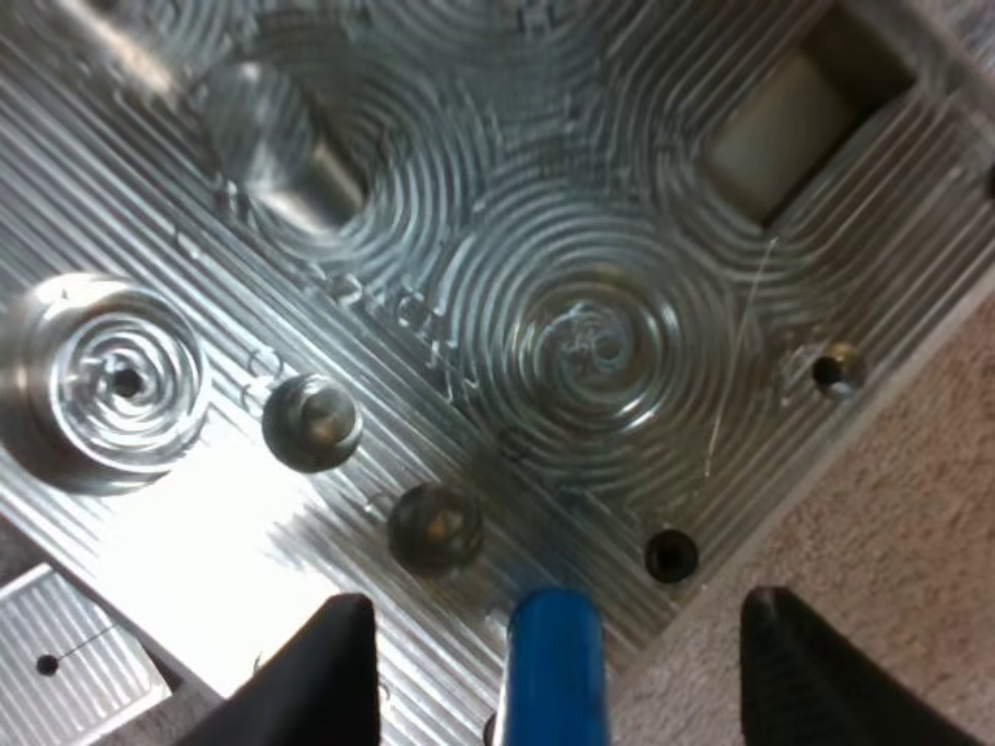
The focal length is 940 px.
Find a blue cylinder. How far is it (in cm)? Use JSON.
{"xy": [554, 698], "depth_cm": 14.2}
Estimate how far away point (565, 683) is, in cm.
14.5
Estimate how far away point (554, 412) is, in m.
0.180
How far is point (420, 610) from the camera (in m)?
0.181
